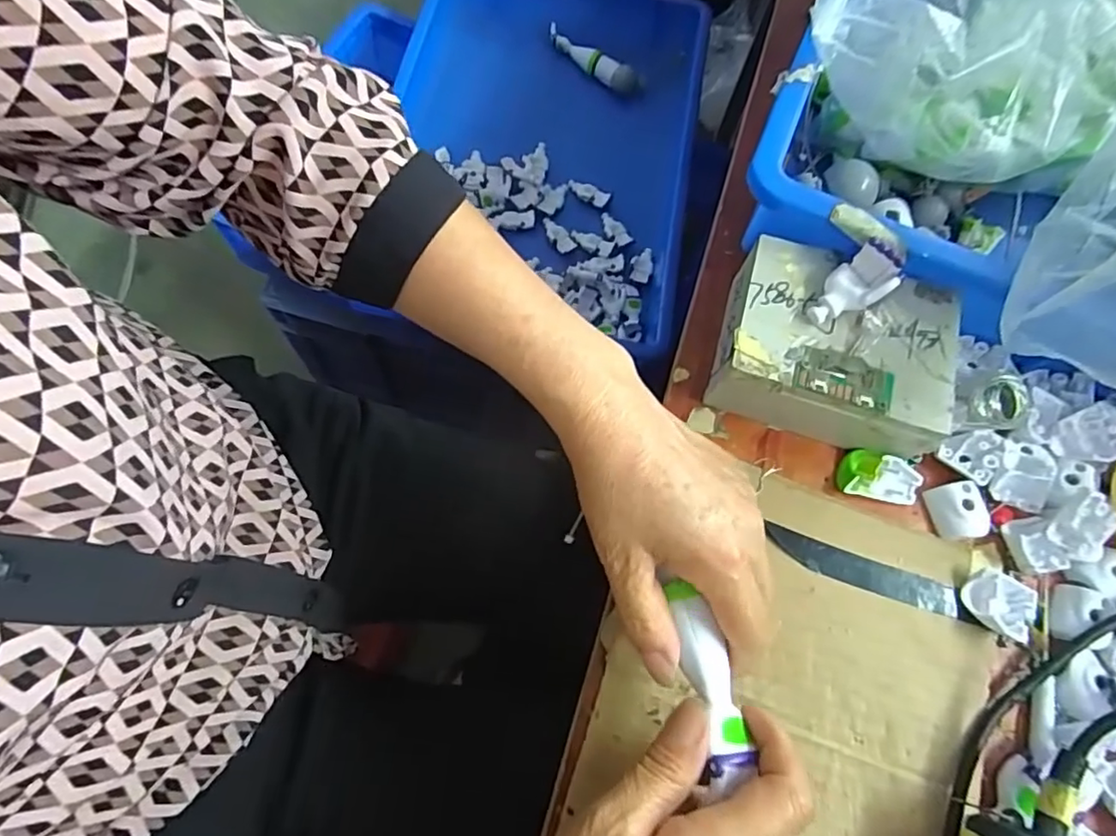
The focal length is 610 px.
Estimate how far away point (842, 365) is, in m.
0.330
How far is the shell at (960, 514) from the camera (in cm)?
34.3
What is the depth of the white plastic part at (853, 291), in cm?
32.7
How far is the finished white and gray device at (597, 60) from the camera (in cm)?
84.7
